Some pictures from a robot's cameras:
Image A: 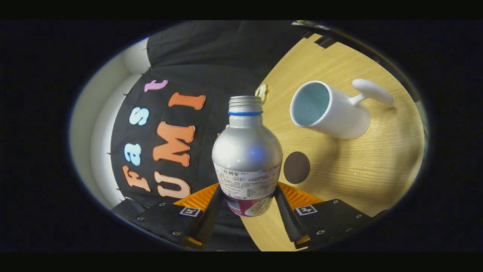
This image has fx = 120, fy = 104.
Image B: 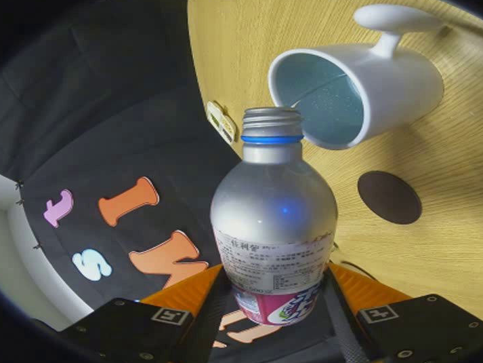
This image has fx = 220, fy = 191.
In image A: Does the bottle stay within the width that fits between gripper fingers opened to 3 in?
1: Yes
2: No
1
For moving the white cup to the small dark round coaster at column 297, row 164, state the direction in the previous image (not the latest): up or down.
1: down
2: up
1
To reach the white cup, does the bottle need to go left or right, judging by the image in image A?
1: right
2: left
1
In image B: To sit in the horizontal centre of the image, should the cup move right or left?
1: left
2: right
1
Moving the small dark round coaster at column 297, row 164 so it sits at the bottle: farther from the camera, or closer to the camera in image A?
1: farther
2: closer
2
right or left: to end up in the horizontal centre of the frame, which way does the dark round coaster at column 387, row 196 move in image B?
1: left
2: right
1
